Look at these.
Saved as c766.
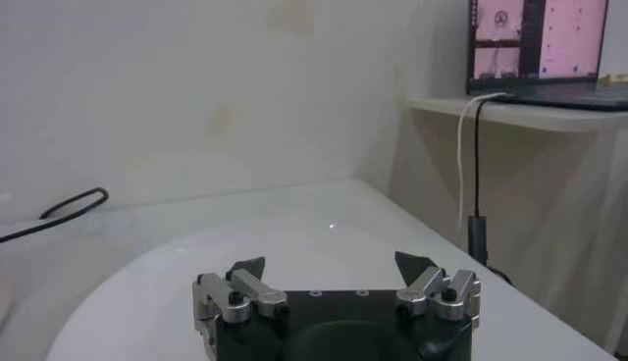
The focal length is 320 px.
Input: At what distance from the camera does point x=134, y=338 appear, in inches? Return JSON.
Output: {"value_in": 10.6}
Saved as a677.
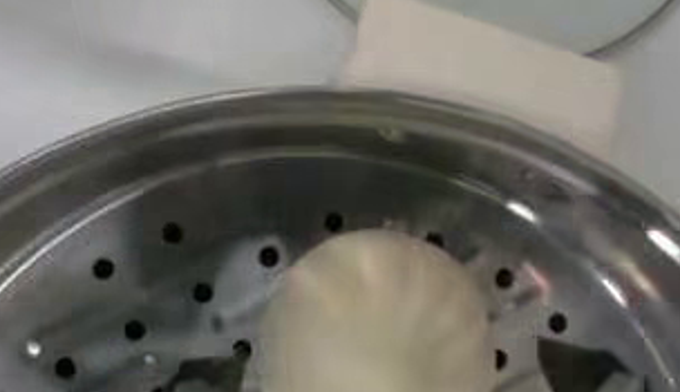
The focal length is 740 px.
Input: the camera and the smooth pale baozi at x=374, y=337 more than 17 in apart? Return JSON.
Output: {"value": false}
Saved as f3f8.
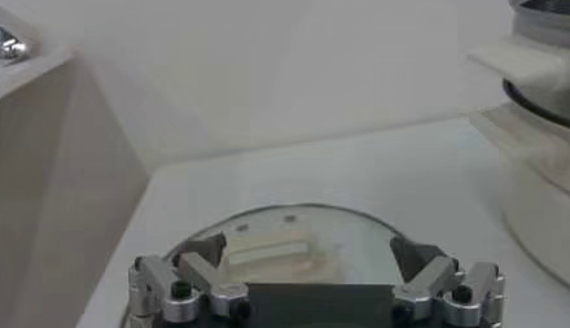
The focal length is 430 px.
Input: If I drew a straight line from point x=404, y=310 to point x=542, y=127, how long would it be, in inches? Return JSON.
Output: {"value_in": 8.9}
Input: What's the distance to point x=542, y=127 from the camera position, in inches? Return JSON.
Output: {"value_in": 11.9}
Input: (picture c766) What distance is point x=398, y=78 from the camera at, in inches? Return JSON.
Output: {"value_in": 27.2}
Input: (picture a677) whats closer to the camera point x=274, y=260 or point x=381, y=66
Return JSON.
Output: {"value": "point x=381, y=66"}
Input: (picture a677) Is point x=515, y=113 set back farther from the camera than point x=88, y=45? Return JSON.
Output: {"value": false}
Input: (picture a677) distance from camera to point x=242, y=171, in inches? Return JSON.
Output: {"value_in": 10.0}
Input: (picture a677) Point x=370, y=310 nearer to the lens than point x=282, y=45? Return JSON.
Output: {"value": true}
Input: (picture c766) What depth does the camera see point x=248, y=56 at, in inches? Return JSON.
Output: {"value_in": 23.3}
